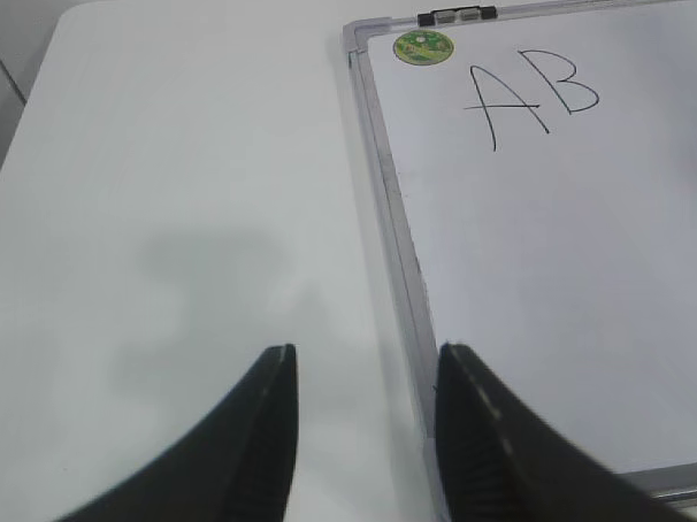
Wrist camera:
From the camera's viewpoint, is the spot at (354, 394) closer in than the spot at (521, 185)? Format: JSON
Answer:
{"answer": true}
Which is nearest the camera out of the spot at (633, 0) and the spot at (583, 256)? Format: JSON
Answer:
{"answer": "spot at (583, 256)"}
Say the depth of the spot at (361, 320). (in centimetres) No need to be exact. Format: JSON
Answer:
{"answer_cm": 36}
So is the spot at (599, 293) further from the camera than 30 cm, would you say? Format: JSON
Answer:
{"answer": true}
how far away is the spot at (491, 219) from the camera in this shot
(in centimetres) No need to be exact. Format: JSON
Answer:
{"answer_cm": 40}
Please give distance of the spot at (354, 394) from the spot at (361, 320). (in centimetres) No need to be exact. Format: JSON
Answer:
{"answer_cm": 5}
